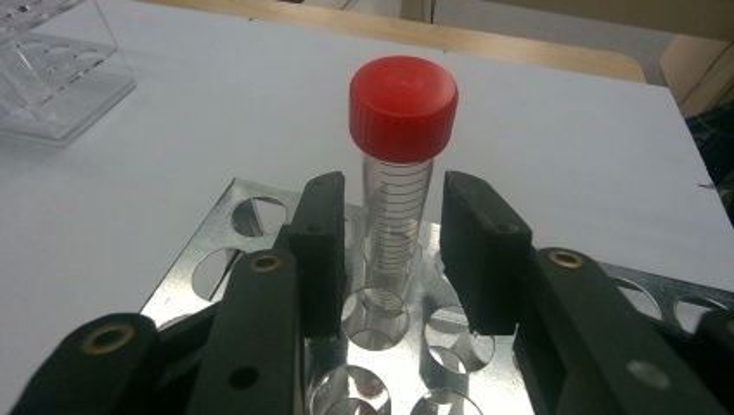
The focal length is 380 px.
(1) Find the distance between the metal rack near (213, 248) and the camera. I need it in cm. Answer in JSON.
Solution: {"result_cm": 11.8}
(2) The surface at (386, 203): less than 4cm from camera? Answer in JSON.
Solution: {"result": false}
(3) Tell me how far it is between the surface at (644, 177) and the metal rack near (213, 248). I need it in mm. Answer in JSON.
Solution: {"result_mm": 274}
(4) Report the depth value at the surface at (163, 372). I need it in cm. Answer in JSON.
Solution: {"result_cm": 6.2}
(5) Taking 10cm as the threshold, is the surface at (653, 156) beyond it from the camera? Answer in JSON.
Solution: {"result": true}
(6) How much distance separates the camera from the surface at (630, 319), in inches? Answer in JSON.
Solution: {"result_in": 2.3}
